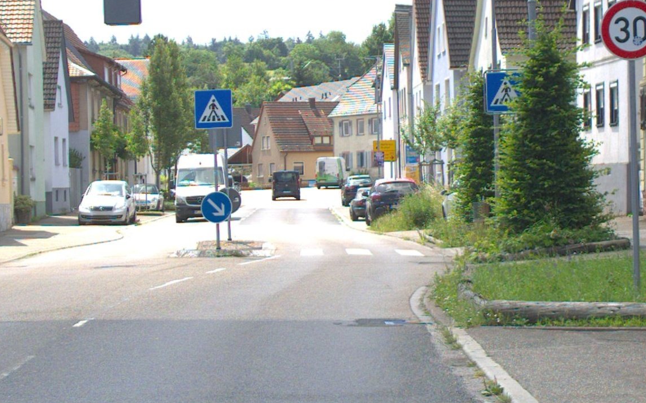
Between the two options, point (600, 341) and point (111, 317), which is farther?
point (111, 317)

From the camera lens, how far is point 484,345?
17.2 metres

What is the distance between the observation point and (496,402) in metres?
13.4

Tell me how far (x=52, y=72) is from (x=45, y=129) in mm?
4014

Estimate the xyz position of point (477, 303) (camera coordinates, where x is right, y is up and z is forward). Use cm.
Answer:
(170, -111, 2136)

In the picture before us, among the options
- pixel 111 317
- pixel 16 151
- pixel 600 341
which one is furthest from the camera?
pixel 16 151

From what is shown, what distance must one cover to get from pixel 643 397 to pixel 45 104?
6137 cm

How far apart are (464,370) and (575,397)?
224cm

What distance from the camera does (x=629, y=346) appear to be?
649 inches

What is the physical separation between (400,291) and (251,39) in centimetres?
1248

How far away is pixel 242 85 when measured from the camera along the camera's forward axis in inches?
1470

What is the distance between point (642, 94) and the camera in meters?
53.7

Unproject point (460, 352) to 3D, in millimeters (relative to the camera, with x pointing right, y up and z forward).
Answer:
(1198, -1307, 16952)

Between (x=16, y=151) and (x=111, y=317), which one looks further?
(x=16, y=151)

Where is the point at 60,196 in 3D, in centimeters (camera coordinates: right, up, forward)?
(-1076, 20, 7957)

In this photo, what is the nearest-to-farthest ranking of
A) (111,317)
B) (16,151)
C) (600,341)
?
(600,341)
(111,317)
(16,151)

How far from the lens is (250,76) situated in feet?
122

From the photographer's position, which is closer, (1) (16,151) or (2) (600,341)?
(2) (600,341)

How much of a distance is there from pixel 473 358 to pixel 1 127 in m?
38.6

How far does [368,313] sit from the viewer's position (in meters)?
21.3

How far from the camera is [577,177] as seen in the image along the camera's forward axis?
112ft

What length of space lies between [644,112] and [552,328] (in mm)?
35825

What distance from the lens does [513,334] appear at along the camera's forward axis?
18.5 m
